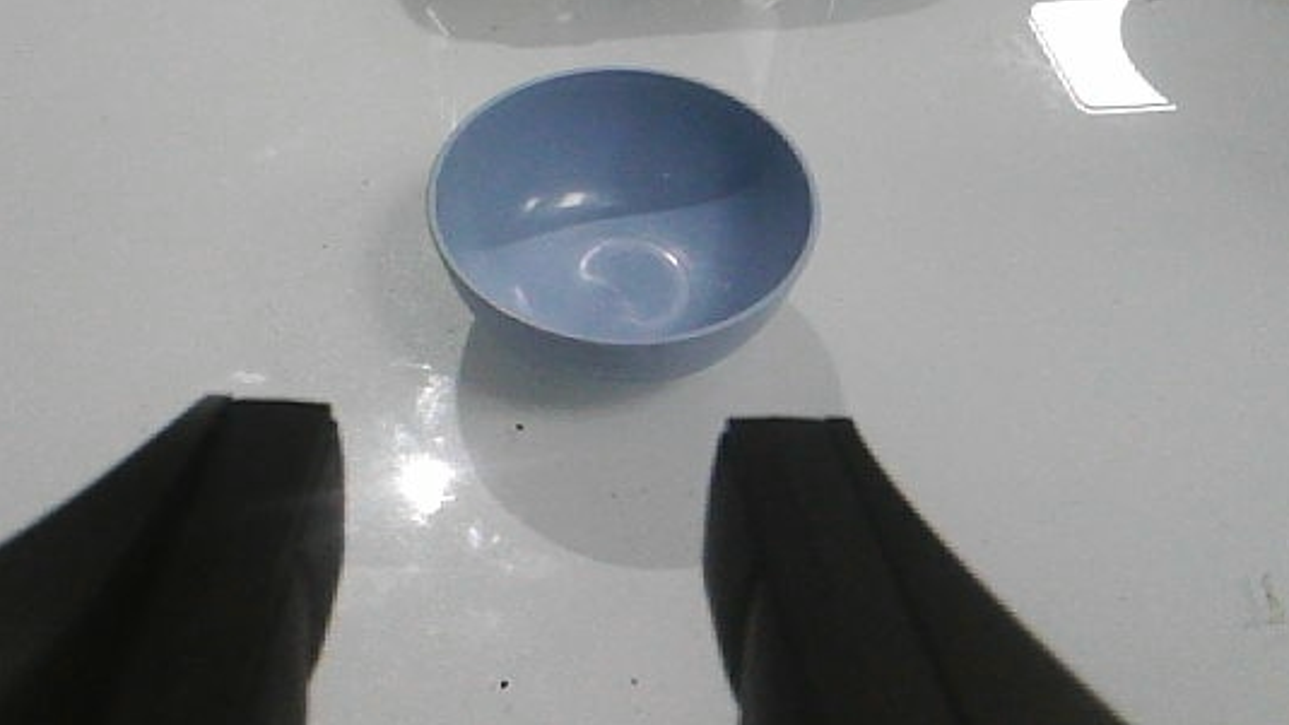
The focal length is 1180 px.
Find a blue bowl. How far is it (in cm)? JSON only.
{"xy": [622, 217], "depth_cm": 46.3}
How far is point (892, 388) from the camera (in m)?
0.42
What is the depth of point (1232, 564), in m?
0.37
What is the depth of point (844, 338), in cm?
43.3
